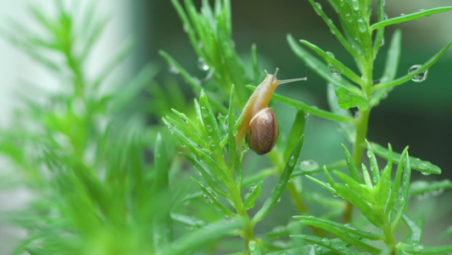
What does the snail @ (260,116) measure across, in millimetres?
7 mm.

